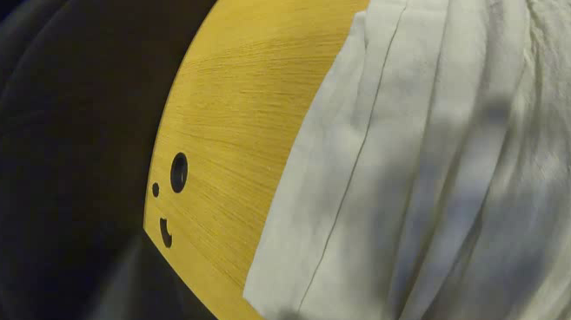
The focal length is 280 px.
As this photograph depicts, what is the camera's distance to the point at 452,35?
0.377 ft

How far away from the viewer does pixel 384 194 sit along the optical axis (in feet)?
0.430

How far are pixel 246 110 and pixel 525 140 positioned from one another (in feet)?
0.689

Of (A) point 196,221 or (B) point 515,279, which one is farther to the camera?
(A) point 196,221

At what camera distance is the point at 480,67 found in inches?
4.07

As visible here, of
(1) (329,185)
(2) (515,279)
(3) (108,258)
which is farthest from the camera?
(3) (108,258)

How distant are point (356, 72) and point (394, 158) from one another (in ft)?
0.228

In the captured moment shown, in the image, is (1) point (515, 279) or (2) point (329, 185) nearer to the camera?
(1) point (515, 279)

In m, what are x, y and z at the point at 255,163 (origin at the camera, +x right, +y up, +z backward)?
(-0.023, -0.003, -0.218)

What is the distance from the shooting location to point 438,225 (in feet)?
0.339

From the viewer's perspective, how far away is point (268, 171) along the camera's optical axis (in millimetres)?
205

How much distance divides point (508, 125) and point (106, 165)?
1.429 ft

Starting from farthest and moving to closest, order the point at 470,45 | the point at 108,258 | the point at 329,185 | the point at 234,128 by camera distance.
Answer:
the point at 108,258
the point at 234,128
the point at 329,185
the point at 470,45

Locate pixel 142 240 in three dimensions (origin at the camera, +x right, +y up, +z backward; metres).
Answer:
(-0.250, -0.139, -0.415)

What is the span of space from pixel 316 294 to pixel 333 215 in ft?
0.184

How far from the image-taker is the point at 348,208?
0.477ft

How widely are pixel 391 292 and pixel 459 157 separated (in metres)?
0.080

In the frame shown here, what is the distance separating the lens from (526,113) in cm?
8.8

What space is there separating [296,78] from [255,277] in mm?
174

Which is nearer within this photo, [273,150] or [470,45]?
[470,45]

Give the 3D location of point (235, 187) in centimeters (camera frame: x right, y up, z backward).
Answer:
(-4.2, -2.5, -23.0)

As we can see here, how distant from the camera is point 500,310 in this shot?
0.246 ft

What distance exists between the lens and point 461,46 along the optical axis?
111 millimetres
